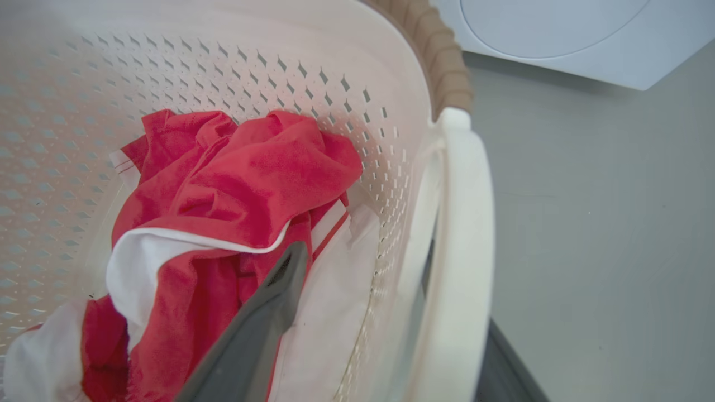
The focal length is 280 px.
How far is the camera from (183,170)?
8.40 inches

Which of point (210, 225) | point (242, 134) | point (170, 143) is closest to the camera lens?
point (210, 225)

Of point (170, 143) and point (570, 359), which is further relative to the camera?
point (170, 143)

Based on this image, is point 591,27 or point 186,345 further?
point 591,27

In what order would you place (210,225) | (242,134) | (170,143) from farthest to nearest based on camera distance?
(170,143) → (242,134) → (210,225)

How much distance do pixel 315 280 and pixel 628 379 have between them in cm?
21.2

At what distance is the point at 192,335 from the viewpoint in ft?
0.474

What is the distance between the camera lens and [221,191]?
5.72 inches

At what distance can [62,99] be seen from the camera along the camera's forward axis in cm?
16.7

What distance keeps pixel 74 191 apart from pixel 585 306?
364mm

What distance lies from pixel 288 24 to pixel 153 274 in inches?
5.48

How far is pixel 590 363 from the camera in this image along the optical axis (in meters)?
0.174

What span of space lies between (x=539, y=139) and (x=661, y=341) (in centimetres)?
16.2

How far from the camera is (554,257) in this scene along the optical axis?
0.640ft

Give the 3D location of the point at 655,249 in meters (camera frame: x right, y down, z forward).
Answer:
(0.208, 0.019, 0.185)

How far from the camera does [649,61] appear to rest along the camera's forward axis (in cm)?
21.2

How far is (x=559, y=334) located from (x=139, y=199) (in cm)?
32.0

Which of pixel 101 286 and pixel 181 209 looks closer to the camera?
pixel 181 209

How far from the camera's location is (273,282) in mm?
84

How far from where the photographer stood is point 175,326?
0.135 meters

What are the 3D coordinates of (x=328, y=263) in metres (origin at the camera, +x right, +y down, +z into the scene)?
(-0.020, 0.029, 0.188)

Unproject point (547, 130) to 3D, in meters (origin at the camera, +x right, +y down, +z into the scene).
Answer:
(0.151, -0.073, 0.218)

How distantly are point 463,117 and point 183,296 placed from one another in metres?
0.146
